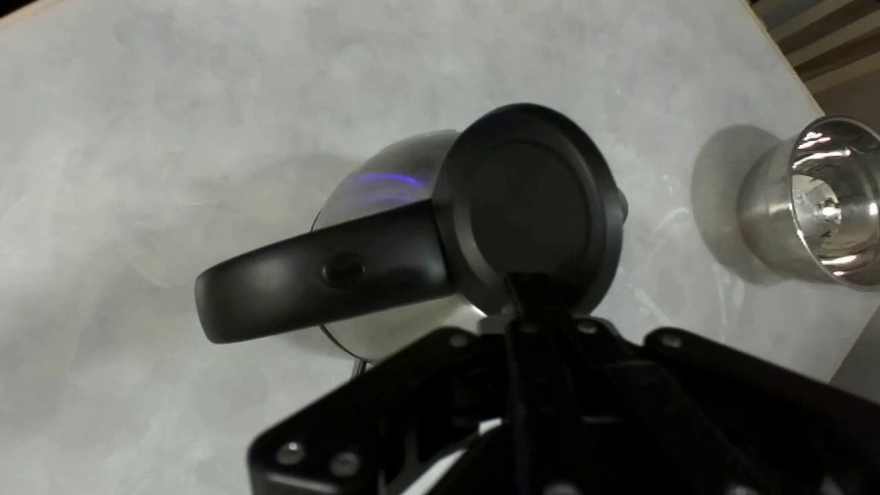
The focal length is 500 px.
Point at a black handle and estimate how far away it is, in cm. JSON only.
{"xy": [361, 267], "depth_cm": 20.3}
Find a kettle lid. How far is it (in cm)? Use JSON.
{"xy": [530, 203], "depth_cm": 20.2}
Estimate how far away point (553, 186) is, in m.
0.203
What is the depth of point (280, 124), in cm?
42.8
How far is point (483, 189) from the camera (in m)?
0.202
